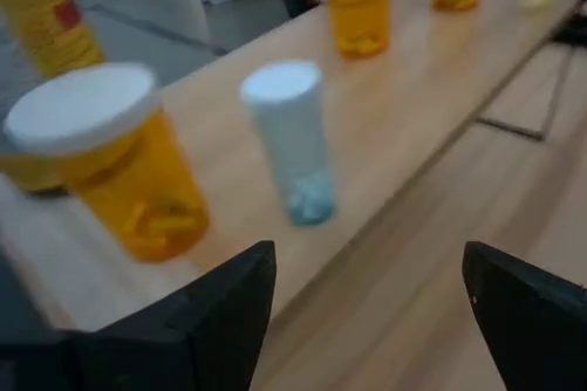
1. To slip past the orange vial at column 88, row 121 without contact, should the gripper travel along the right or left part of the frame?
right
2. In a y-up frame laid over the photo, is the y component of the offset vector from the orange vial toward the big yellow bottle at column 28, row 40 positive or negative?
positive
